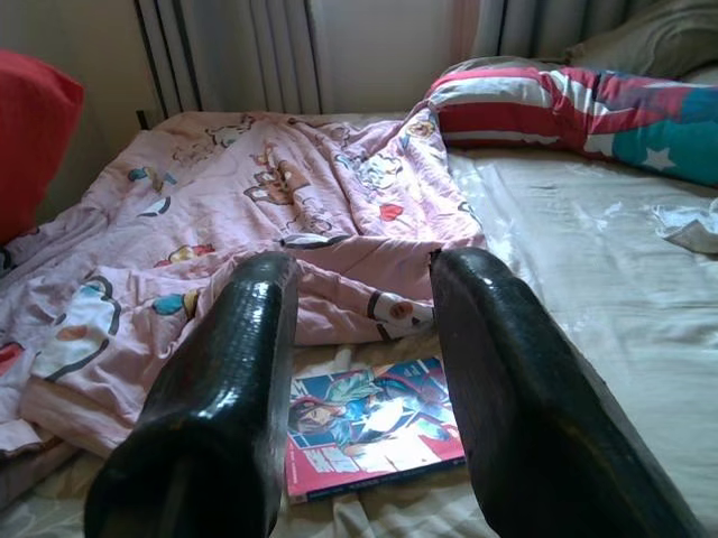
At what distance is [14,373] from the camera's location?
534mm

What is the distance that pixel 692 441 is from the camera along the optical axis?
0.481 meters

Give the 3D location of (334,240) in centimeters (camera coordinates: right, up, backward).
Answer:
(-3.5, 4.0, -66.9)

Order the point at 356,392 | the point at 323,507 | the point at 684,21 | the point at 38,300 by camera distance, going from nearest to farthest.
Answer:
the point at 323,507, the point at 356,392, the point at 38,300, the point at 684,21

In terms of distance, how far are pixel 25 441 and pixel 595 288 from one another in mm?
775

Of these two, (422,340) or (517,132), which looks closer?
(422,340)

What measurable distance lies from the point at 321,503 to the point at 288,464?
0.050 meters

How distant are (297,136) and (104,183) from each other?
21.03 inches

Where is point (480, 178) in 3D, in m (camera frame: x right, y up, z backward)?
(0.289, 0.210, -1.059)

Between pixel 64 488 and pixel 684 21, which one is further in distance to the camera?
pixel 684 21

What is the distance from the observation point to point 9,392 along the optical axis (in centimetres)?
50.7

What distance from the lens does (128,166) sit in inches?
40.72

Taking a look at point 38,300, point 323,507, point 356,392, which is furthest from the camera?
point 38,300

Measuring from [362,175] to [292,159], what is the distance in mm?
200

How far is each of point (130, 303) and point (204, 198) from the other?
41.5 centimetres

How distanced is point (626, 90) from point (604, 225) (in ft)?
1.261

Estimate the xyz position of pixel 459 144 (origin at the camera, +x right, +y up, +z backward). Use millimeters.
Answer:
(277, 339, -1227)

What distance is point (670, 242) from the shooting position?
2.664 feet

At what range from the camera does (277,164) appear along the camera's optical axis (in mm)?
1119

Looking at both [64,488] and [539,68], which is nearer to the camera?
[64,488]

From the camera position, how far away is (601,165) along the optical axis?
107.1 centimetres

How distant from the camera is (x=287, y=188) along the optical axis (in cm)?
100.4

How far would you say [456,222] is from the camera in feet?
2.701
